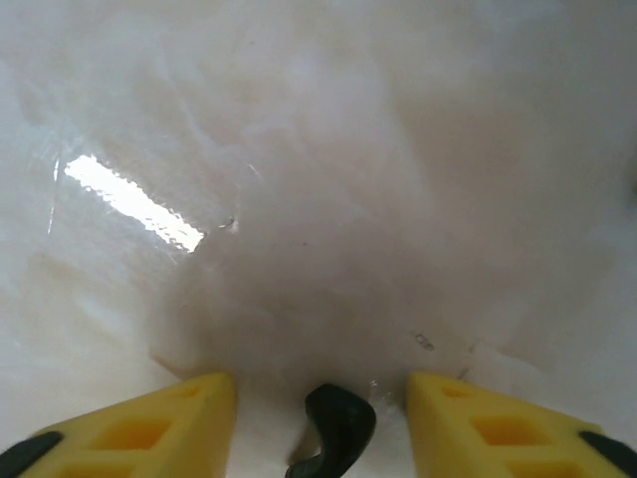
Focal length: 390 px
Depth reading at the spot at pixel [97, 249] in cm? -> 8.4
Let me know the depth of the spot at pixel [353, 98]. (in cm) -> 7.5
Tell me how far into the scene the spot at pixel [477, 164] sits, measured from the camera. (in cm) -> 7.7
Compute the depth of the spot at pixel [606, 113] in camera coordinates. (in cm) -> 7.4
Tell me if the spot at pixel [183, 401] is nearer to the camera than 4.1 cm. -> No
